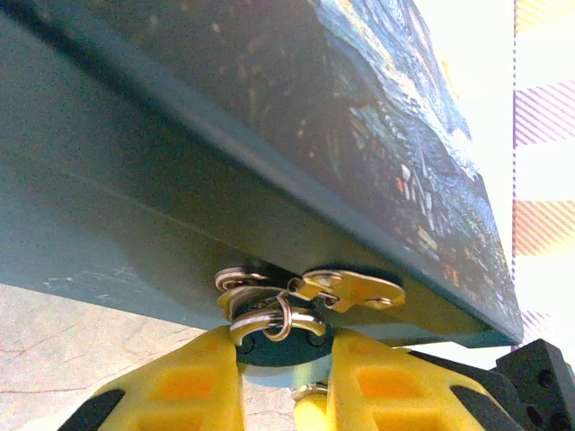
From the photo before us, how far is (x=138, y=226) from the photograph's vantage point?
62mm

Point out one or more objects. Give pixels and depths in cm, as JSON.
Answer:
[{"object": "small metal hasp", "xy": [346, 289], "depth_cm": 6.6}]

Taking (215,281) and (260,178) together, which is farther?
(215,281)

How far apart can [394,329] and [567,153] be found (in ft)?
1.894

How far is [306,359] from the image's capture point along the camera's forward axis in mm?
83

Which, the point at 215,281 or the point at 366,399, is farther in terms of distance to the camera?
the point at 215,281

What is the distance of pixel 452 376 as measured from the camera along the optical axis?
6.6 cm

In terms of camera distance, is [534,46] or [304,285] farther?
[534,46]

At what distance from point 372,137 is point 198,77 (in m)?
0.039

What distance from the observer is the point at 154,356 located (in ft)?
0.465

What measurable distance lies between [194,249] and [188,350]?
2.5cm

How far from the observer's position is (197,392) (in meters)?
0.065

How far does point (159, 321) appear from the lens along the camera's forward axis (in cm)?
14.3

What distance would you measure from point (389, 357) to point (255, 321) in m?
0.029

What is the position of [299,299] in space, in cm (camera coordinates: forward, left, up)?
(8.1, -0.4, -1.9)

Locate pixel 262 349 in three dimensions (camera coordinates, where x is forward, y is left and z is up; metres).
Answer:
(0.084, 0.005, -0.032)

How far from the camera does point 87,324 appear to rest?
12.5 cm

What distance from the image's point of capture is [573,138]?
511mm
